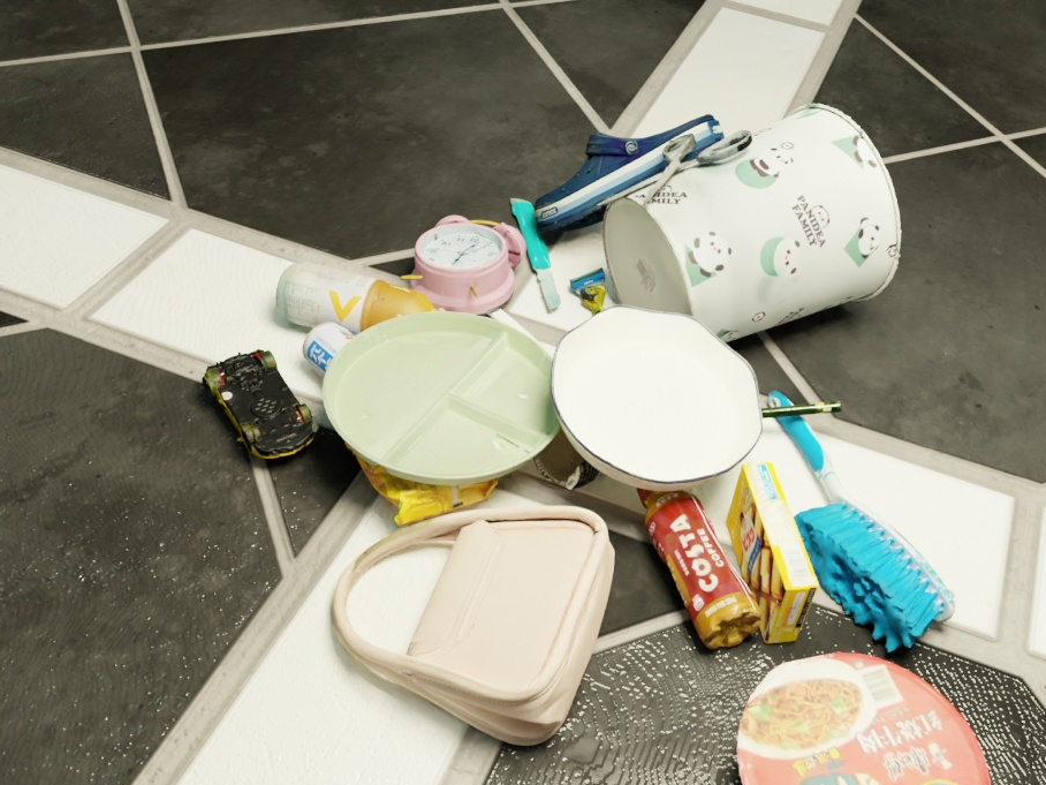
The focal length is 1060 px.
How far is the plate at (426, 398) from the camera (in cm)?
100.4
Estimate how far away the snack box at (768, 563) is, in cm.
94.2
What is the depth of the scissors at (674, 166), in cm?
108.7
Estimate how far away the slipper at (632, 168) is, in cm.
122.5
